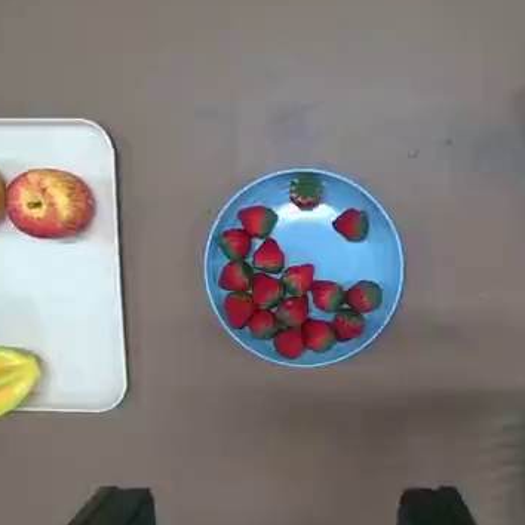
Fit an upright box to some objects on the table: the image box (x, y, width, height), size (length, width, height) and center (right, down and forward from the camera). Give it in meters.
1. blue bowl: [205, 169, 200, 199]; [0.196, 0.193, 0.019]; [0.042, 0.006, 0.587] m

